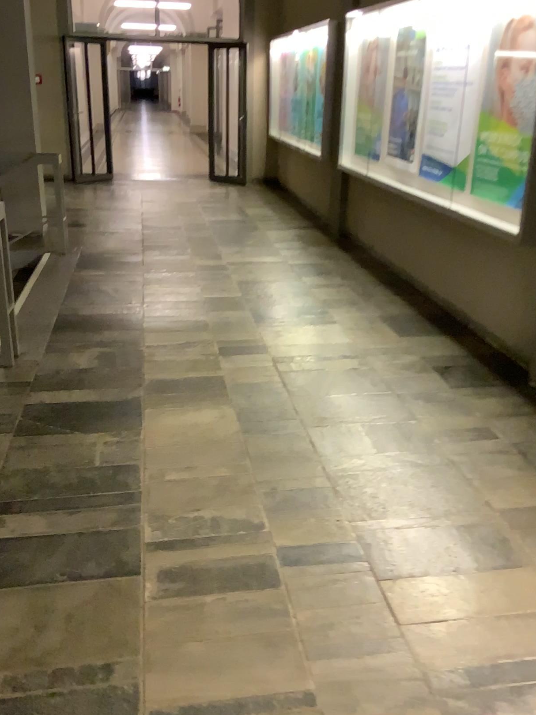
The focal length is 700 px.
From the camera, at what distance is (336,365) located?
405cm

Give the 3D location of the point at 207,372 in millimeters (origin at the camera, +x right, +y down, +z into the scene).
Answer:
(-340, 81, 3924)

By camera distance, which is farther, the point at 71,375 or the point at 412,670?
the point at 71,375

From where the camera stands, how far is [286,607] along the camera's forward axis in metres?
2.20

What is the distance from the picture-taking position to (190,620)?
84.6 inches

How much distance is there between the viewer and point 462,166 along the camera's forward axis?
458cm

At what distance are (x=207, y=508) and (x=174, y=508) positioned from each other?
0.13 meters

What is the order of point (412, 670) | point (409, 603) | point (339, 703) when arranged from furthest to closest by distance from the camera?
point (409, 603) > point (412, 670) > point (339, 703)

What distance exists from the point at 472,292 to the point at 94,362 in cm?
250

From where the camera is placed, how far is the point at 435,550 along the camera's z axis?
2.49 metres

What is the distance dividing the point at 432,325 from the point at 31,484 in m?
2.93

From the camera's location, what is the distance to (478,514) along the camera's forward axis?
8.88 feet

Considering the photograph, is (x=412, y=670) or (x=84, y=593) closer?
(x=412, y=670)

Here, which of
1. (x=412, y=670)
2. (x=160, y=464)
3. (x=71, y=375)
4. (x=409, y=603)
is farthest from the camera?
(x=71, y=375)

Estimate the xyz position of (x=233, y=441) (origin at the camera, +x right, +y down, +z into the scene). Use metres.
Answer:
(-0.16, 0.38, 3.21)

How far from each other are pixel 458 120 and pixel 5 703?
4.25 m

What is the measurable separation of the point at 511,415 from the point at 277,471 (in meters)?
1.35

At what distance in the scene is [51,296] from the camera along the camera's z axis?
491cm

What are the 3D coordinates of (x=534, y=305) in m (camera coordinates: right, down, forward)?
(1.49, -0.29, 3.90)

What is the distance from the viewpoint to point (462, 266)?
4.74m

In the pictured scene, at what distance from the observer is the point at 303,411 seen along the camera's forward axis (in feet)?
11.5

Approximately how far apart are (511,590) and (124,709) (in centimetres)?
127

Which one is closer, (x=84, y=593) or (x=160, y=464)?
(x=84, y=593)
